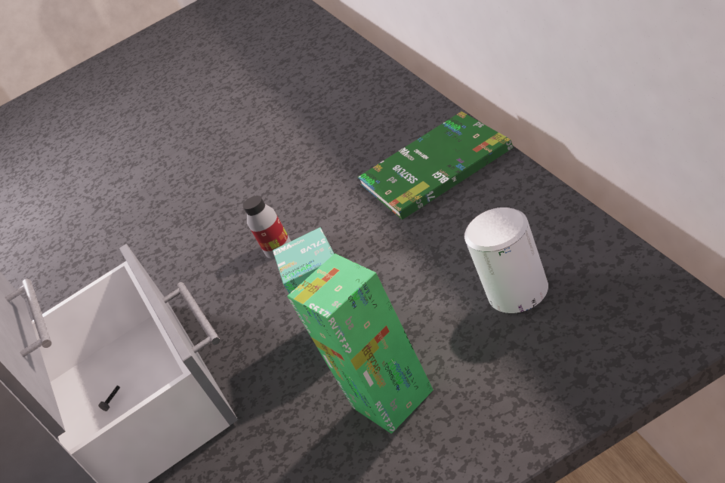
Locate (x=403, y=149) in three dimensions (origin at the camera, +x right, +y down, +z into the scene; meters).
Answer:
(0.065, -0.145, 1.346)

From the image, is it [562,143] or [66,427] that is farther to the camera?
[562,143]

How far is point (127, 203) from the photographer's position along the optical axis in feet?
5.204

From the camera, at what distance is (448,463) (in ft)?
2.905

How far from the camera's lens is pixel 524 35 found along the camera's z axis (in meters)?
1.172

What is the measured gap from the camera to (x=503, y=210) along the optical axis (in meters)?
0.987

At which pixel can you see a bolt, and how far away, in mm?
(105, 404), 1133 mm

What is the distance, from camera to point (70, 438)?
3.693 ft

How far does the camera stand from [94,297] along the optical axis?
1213 millimetres

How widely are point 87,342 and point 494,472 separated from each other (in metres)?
0.660

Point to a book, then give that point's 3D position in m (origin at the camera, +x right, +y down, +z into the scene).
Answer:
(434, 164), at (0.109, -0.117, 1.284)

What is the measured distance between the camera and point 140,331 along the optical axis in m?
1.249

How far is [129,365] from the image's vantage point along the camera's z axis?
119.7 centimetres

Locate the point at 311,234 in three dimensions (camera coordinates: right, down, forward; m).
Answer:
(-0.063, -0.009, 1.050)

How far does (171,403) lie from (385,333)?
0.277m

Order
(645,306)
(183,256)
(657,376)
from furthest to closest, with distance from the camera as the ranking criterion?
(183,256) > (645,306) > (657,376)

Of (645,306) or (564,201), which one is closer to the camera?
(645,306)

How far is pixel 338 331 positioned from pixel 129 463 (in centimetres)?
33.3

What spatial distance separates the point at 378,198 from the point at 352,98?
1.125 ft
